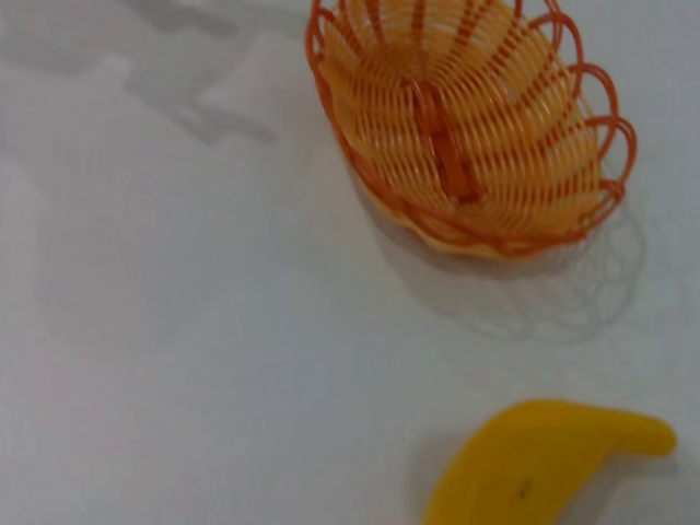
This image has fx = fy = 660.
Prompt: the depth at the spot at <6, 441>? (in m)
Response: 0.229

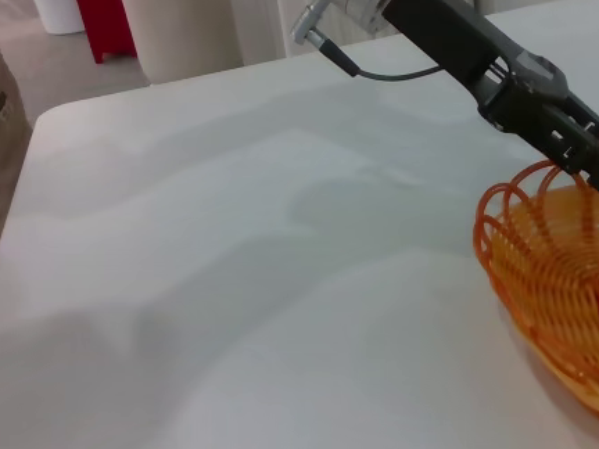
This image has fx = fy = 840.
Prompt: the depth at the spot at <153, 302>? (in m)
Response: 0.453

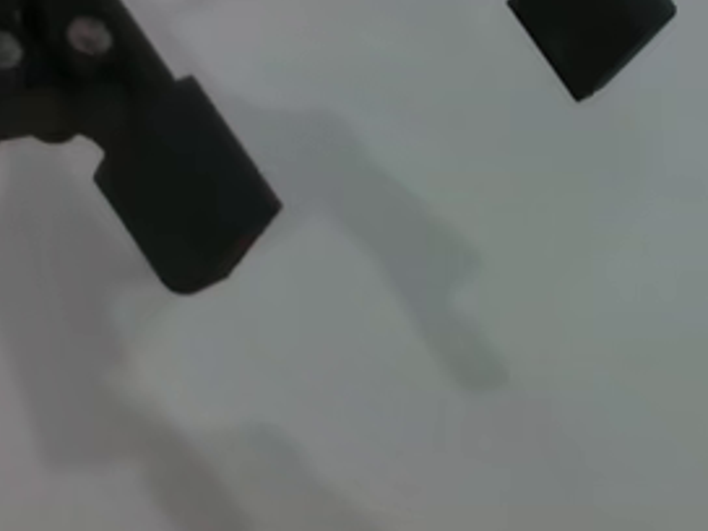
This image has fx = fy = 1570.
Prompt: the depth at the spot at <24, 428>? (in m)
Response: 0.281

